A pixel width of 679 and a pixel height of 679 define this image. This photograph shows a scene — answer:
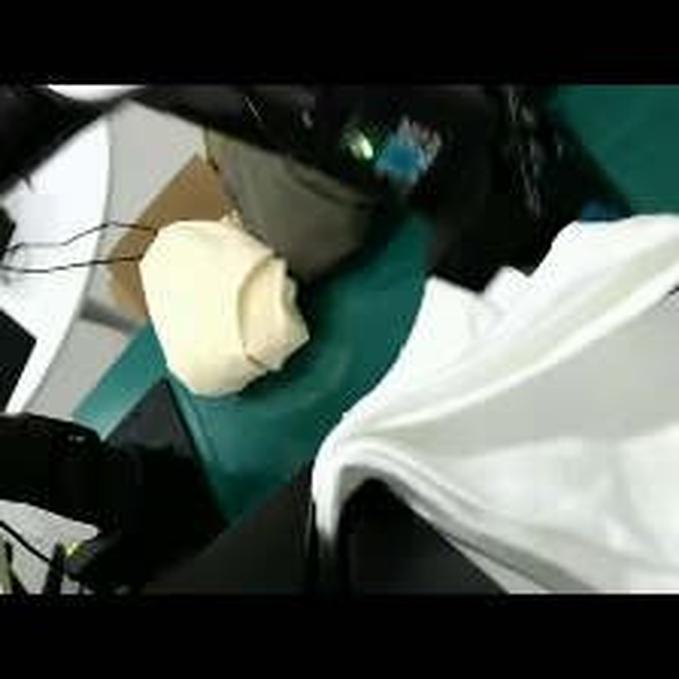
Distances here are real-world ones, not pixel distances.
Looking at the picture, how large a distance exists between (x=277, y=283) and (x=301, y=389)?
0.315 feet

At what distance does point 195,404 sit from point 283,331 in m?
0.167

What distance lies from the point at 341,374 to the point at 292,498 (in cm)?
45.3

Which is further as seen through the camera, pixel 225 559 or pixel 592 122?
pixel 592 122

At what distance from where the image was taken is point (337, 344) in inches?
23.75

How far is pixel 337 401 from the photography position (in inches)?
23.07

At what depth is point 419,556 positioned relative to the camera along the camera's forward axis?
0.372 feet

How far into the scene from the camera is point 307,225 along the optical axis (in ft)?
1.893

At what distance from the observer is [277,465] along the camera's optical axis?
0.617 meters

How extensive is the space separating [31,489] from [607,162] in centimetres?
51.8

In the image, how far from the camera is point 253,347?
609 mm

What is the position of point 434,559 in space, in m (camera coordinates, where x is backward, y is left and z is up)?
(-0.112, -0.023, -0.029)

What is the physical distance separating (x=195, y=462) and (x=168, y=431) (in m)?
0.067

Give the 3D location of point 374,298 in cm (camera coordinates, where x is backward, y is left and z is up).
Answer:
(-58.8, -6.7, 6.7)

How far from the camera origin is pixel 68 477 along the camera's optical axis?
623mm

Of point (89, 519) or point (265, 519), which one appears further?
point (89, 519)

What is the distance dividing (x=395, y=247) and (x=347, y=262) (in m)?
0.053

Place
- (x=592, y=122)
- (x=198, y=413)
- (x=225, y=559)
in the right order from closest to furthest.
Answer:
(x=225, y=559), (x=592, y=122), (x=198, y=413)

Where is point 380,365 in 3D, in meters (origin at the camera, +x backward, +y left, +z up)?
(-0.564, -0.070, 0.010)

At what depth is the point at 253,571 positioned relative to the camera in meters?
0.109

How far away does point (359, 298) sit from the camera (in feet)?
1.967

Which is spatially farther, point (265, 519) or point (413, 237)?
point (413, 237)

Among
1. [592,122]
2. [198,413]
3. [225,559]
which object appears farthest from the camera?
[198,413]
